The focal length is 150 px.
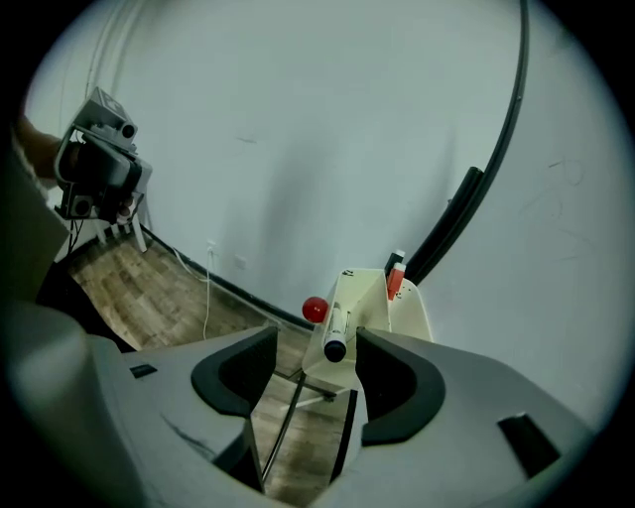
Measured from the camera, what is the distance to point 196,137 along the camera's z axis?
544 millimetres

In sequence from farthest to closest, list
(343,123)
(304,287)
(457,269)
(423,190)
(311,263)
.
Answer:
(304,287), (311,263), (423,190), (343,123), (457,269)

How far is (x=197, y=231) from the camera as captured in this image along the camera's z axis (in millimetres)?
861

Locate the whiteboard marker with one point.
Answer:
[335, 330]

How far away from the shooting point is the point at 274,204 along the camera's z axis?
65.2cm

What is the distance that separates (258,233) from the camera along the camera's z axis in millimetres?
749

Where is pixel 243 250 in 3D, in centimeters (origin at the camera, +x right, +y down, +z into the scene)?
(-44.1, -1.0, 83.4)

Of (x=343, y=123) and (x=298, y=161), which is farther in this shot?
(x=298, y=161)

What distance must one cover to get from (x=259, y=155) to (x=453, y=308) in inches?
29.33

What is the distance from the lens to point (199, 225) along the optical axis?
82.9cm

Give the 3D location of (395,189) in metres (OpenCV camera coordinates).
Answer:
(0.291, -0.239, 0.506)

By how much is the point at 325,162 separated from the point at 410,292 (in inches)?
20.83

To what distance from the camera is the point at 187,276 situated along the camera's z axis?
99.5 cm

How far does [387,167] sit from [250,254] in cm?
80.8

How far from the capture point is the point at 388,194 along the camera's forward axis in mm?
523

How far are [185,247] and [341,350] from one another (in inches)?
56.04

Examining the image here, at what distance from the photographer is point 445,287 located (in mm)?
125

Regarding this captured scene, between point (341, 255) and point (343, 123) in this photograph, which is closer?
point (343, 123)
